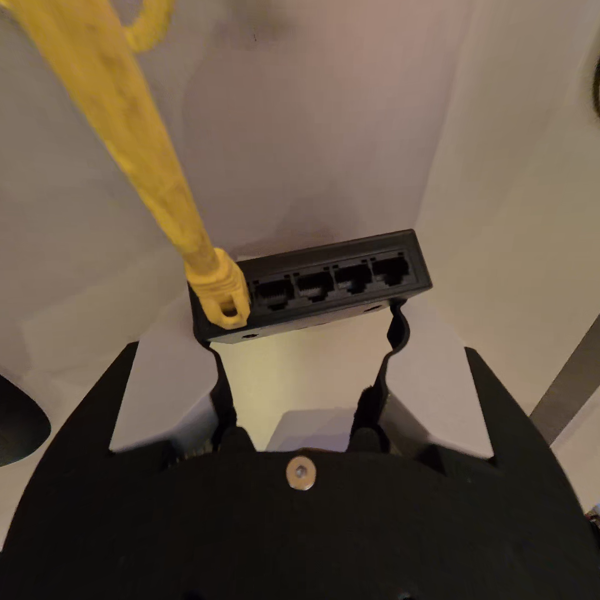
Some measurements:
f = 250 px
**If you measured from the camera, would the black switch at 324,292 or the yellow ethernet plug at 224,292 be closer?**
yellow ethernet plug

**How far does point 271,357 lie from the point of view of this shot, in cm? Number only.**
18.1

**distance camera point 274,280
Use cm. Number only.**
9.3

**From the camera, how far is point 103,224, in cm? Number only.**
13.0

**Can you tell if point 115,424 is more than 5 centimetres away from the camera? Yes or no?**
Yes

